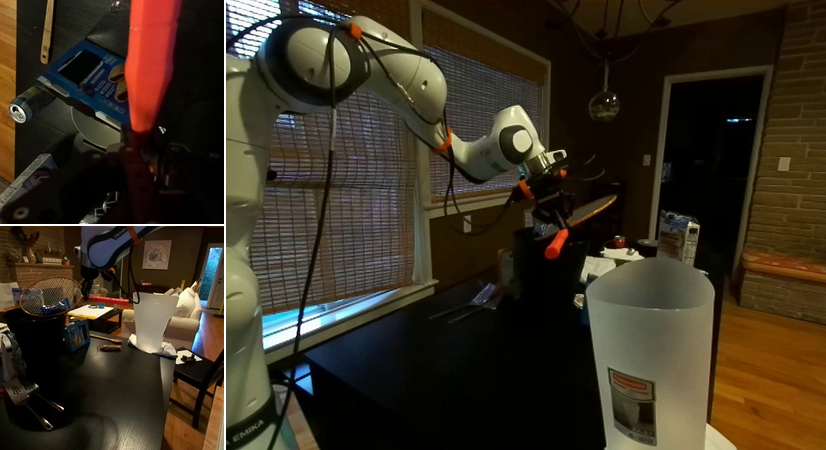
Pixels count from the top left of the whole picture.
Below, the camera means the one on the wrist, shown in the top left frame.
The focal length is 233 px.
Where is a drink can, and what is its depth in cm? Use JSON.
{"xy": [30, 104], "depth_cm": 58.8}
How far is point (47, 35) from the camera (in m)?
0.56
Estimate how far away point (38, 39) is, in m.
0.59
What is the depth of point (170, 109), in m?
0.53
